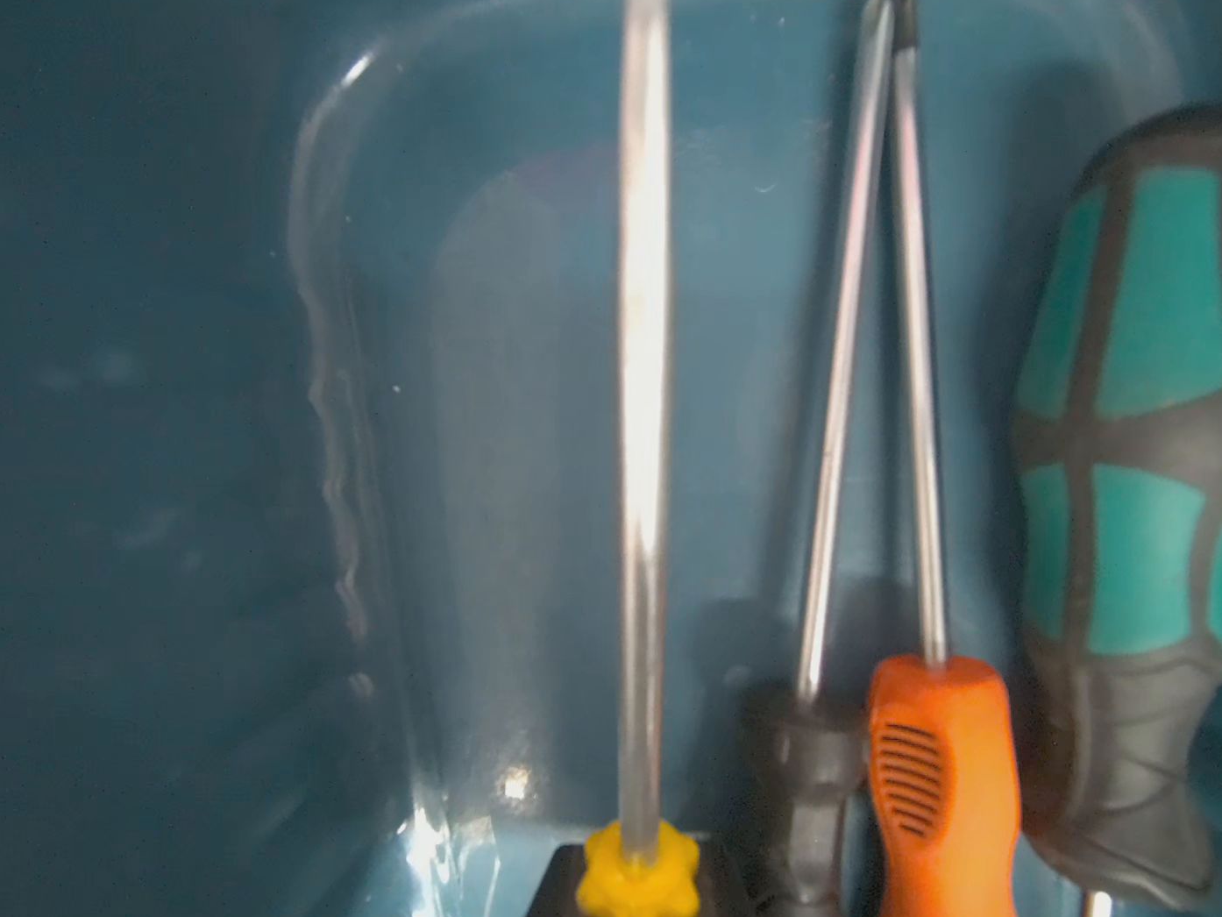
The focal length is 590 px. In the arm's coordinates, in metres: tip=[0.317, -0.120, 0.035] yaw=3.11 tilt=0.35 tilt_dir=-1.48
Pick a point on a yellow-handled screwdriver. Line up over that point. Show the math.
Yellow-handled screwdriver: at (640, 908)
Going straight down, the gripper lands at: (607, 853)
Offset right in the image ≈ 0.005 m
Offset up in the image ≈ 0.008 m (measured parallel to the ground, though from here the point appears below the landing spot)
Image right, in the arm's axes = (cos(yaw), sin(yaw)) = (cos(3.11), sin(3.11)) = (-1.000, 0.032)
Image up, in the arm's axes = (-sin(yaw), cos(yaw)) = (-0.032, -1.000)
Move = offset right · image right + offset up · image up = 0.005 · (-1.000, 0.032) + 0.008 · (-0.032, -1.000) = (-0.005, -0.008) m
New position = tip + move = (0.317, -0.120) + (-0.005, -0.008) = (0.312, -0.128) m
Distance to move = √((-0.005)² + (-0.008)²) = 0.009 m
Lined up before moving (within 0.02 m)? 0.009 < 0.02, so yes
